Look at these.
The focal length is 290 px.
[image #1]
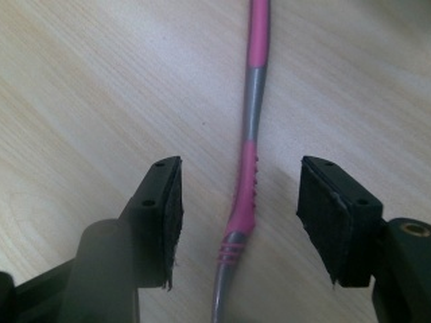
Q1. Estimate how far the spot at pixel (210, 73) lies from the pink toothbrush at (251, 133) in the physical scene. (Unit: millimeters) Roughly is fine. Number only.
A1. 34

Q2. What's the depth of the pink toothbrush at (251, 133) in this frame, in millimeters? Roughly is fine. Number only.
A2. 131

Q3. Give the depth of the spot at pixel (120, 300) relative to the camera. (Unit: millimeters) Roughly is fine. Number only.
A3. 50

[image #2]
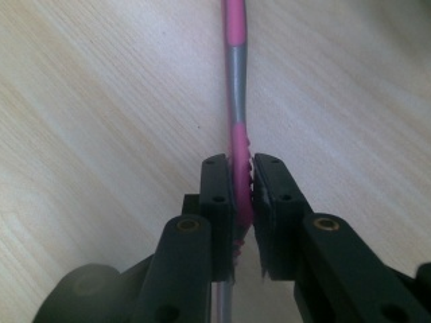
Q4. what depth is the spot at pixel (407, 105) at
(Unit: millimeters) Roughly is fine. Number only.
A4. 130

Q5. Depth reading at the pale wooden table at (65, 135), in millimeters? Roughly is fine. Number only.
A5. 133

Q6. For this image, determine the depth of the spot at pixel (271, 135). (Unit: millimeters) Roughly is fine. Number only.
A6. 131

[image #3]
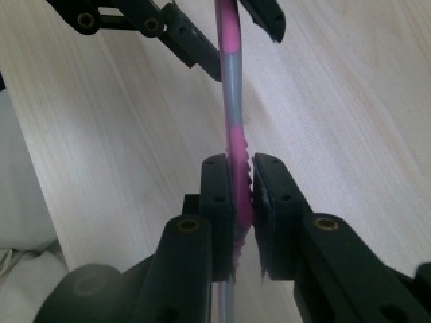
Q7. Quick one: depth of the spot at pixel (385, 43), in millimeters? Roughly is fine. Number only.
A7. 183

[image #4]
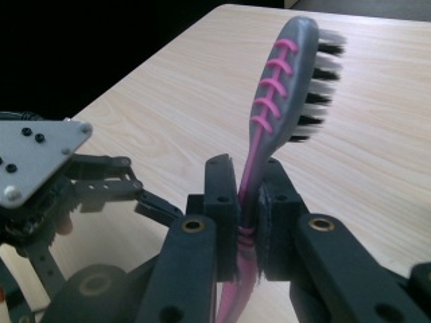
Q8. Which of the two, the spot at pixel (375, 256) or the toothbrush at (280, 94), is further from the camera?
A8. spot at pixel (375, 256)

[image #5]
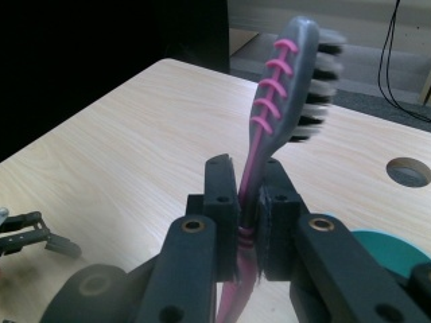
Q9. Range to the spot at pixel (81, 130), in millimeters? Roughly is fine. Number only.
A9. 546

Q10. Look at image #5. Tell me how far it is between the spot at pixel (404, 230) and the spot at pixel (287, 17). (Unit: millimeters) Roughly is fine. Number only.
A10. 1437

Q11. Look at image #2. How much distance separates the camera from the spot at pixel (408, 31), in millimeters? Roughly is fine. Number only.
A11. 130

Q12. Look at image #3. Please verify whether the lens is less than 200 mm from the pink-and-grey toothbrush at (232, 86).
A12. yes

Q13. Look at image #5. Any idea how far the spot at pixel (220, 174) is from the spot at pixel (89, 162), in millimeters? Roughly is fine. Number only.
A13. 436

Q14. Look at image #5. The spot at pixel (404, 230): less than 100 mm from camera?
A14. no

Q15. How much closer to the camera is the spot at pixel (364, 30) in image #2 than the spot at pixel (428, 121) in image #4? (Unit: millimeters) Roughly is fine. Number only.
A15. 158

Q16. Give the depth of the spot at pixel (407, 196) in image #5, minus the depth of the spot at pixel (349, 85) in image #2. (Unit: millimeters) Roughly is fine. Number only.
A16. 209

